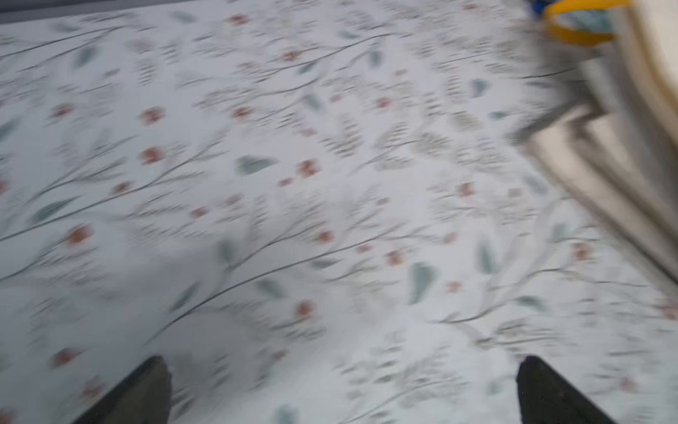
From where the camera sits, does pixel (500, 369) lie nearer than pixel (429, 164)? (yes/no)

yes

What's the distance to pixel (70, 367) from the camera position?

~0.221 m

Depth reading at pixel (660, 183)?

~0.290 m

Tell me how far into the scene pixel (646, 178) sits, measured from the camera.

~0.292 m

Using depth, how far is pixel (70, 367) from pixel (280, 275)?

~0.132 m

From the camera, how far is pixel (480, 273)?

~0.288 m

